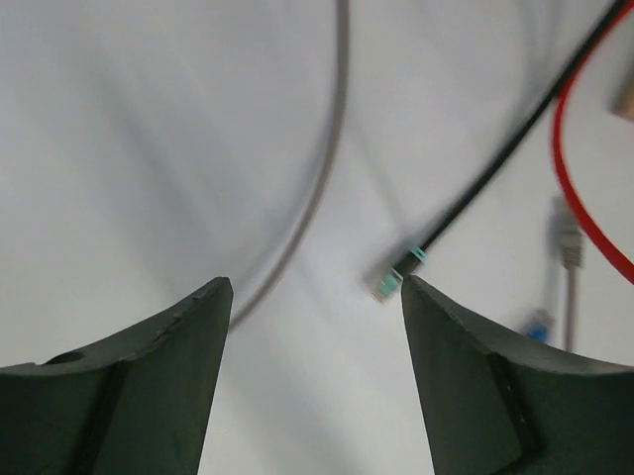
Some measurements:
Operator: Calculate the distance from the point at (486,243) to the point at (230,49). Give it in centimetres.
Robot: 19.4
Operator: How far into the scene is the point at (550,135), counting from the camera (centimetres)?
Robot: 23.0
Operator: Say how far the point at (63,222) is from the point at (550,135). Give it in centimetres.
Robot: 30.5
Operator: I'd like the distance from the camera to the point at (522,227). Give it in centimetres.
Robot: 24.3
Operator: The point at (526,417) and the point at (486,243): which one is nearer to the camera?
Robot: point at (526,417)
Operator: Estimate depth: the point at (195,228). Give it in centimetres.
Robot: 24.4
